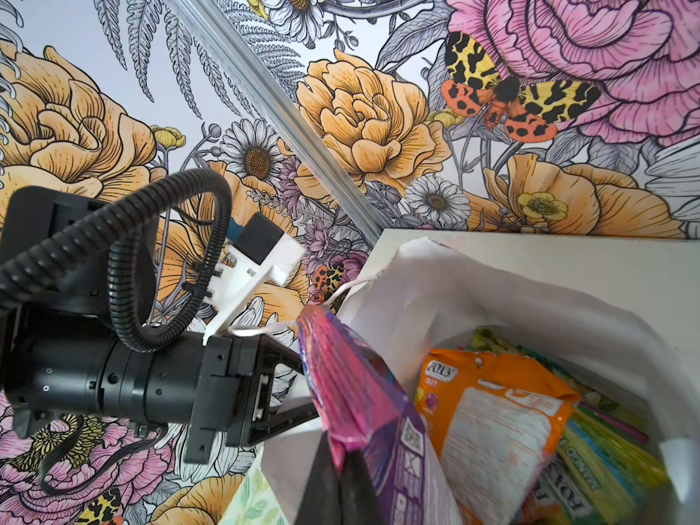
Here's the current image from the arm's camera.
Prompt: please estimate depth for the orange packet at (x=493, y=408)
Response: 19.6 centimetres from the camera.

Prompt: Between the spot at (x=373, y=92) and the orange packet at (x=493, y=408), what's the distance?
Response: That's roughly 38.4 centimetres.

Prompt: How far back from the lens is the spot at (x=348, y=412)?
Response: Close to 8.1 centimetres.

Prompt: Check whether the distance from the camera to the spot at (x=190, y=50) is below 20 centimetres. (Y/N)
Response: N

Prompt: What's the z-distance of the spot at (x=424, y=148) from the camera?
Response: Approximately 45.0 centimetres.

